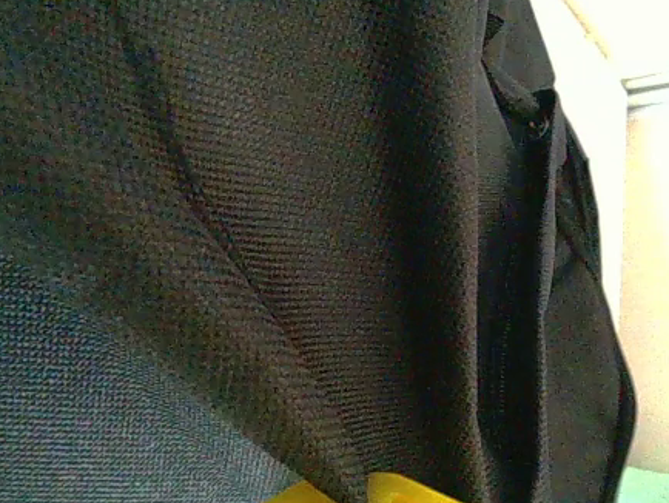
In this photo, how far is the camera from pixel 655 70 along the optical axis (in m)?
0.672

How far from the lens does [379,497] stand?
80mm

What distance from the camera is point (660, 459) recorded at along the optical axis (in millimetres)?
647

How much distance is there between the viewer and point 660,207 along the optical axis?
2.254ft

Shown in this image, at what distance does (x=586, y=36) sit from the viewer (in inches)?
22.69

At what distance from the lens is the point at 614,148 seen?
0.624 m

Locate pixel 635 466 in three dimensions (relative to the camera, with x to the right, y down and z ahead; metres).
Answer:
(0.341, 0.243, 0.660)

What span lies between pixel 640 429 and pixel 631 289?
160 mm

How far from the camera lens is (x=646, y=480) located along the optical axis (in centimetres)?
54.4

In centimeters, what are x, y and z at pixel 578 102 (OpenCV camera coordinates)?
(22.0, -13.4, 54.5)

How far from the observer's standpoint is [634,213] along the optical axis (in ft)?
2.307

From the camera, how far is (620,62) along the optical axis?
0.659 meters

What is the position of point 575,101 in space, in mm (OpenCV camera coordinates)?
(216, -134, 542)
